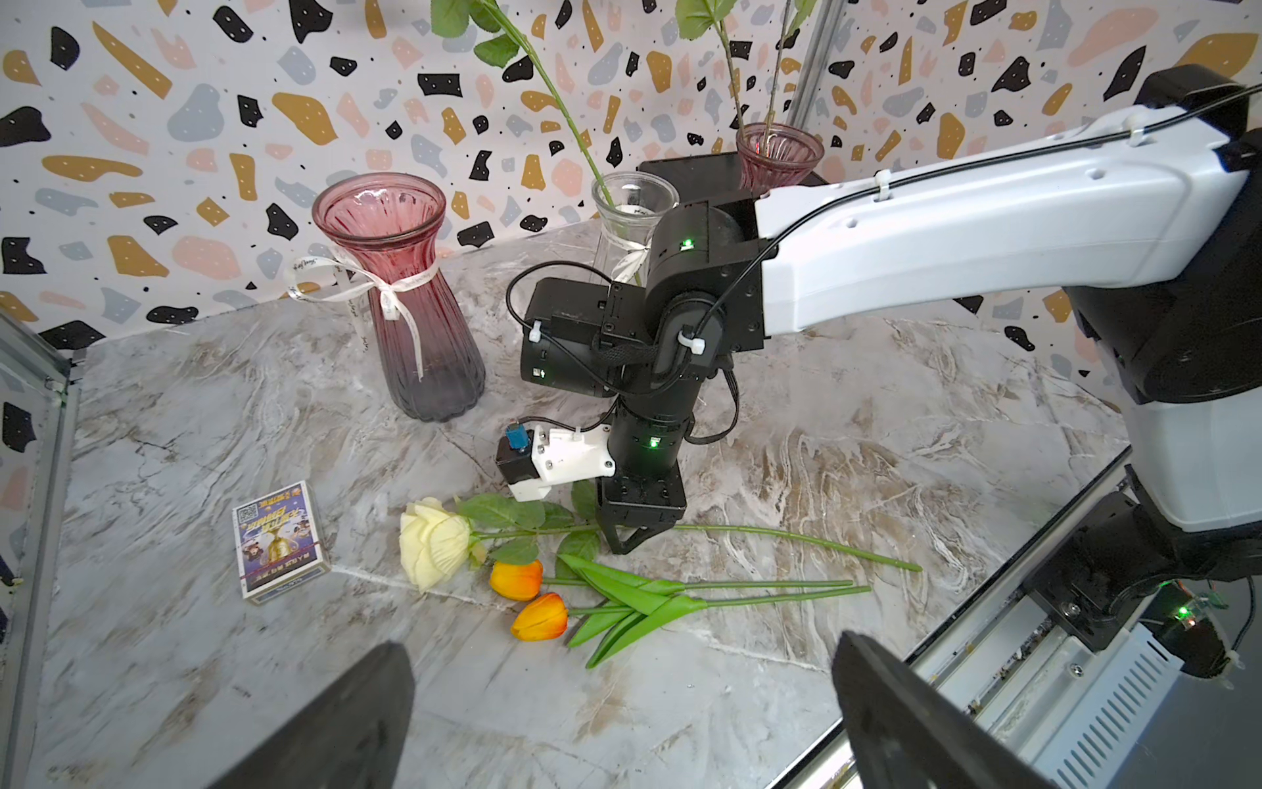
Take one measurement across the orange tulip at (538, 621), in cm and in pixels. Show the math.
Actual span ~ 4.5 cm
Edges: (514, 634), (566, 608)
Span in pixels = sqrt((566 - 514)**2 + (634 - 608)**2) = 58 px
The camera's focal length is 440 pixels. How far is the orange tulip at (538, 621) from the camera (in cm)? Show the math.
Depth = focal length * actual span / span in pixels = 440 * 4.5 / 58 = 34.1 cm
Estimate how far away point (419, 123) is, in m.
0.561
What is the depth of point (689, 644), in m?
0.378
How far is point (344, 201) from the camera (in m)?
0.355
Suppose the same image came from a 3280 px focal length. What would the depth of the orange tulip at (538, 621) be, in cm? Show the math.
Depth = focal length * actual span / span in pixels = 3280 * 4.5 / 58 = 254.5 cm
